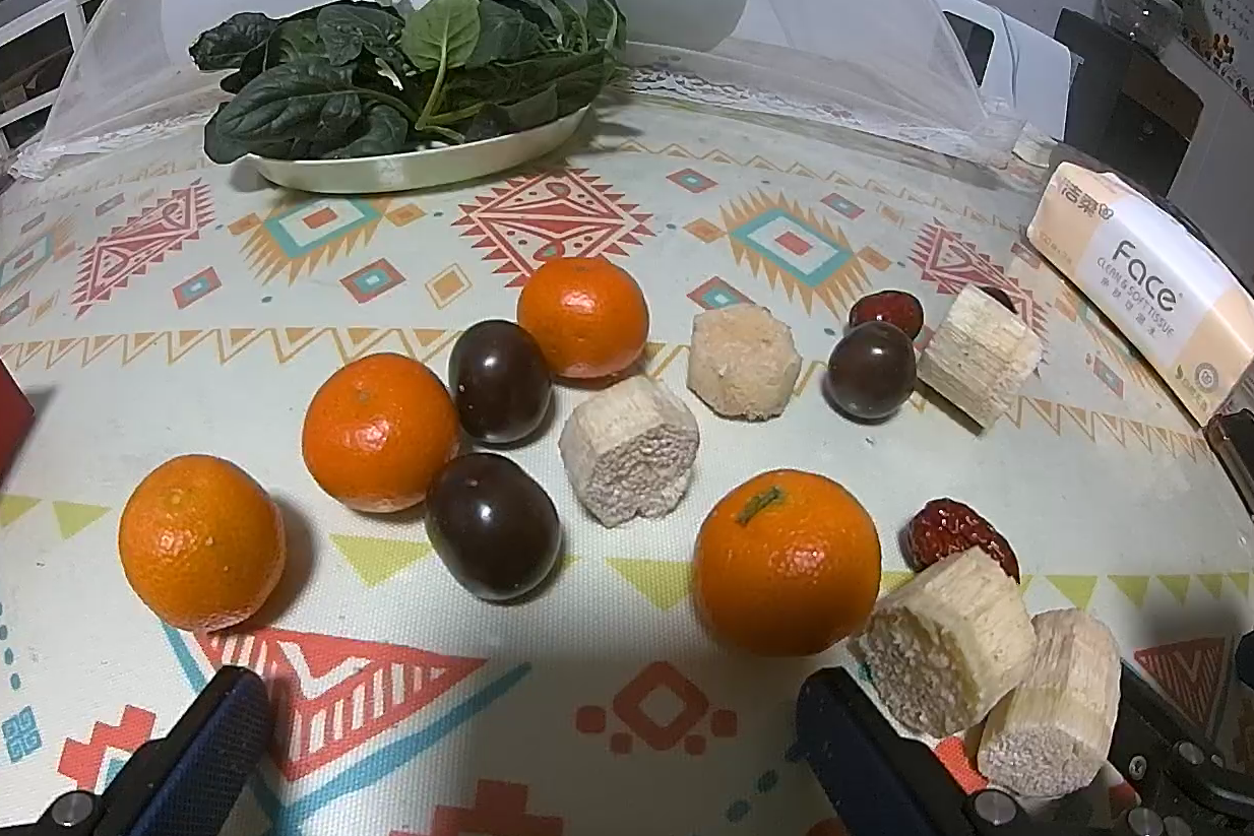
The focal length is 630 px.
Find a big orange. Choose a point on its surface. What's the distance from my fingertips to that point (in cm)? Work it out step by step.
Where the fingertips would meet: at (534, 653), depth ≈ 13.1 cm
Big orange: at (581, 308), depth ≈ 14.3 cm
Ahead = object depth - fingertip depth = 14.3 - 13.1 = 1.2 cm
Right of the fingertips ≈ 1.1 cm
Down from the fingertips ≈ -7.8 cm
Distance = sqrt(ahead^2 + right^2 + down^2) = sqrt(1.2^2 + 1.1^2 + (-7.8)^2) = 8.0 cm
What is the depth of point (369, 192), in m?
0.223
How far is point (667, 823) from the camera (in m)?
0.099
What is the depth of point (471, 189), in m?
0.228
